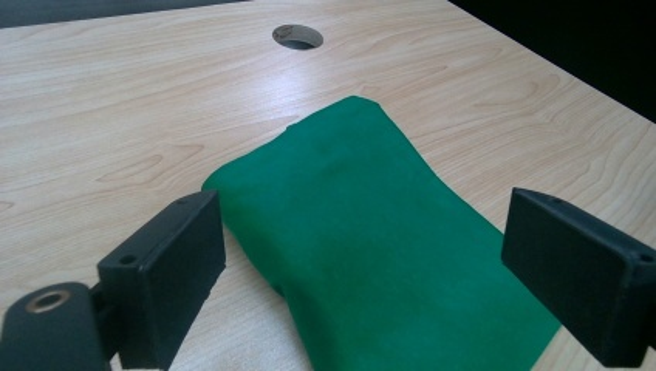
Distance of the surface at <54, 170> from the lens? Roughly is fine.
Roughly 0.19 m from the viewpoint.
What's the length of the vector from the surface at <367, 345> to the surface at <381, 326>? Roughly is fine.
I get 0.01 m.
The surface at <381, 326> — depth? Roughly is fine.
It's about 0.14 m away.
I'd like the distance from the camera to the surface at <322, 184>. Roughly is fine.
It's about 0.17 m away.
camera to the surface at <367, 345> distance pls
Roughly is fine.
Roughly 0.13 m from the viewpoint.
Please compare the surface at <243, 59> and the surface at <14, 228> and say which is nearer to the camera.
The nearer one is the surface at <14, 228>.
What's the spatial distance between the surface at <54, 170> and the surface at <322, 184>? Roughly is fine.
Approximately 0.15 m.
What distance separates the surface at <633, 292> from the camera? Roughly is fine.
Its depth is about 0.06 m.
